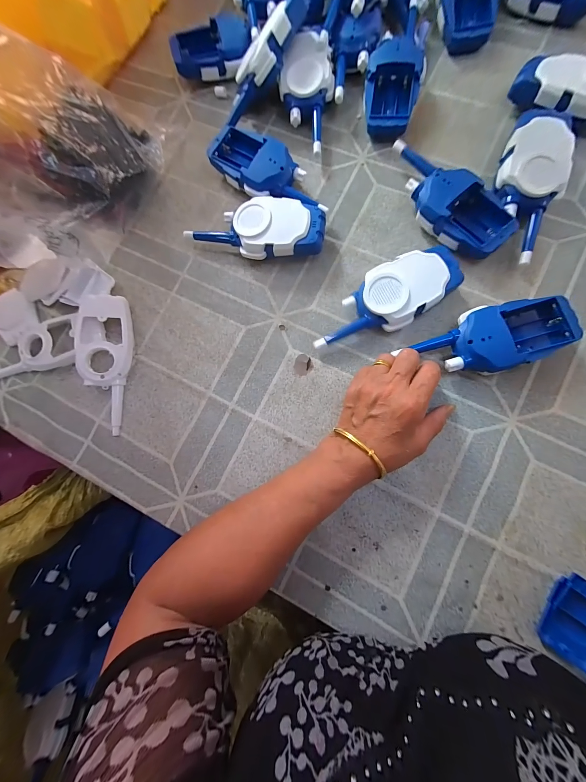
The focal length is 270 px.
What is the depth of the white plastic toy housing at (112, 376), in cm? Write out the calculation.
Opposite edges: (113, 295), (113, 436)
Actual size ≈ 16.2 cm
Size in pixels = 436 - 295 = 141 px
Distance from the camera = focal length · actual size / size in pixels = 270 · 16.2 / 141 = 31.0 cm
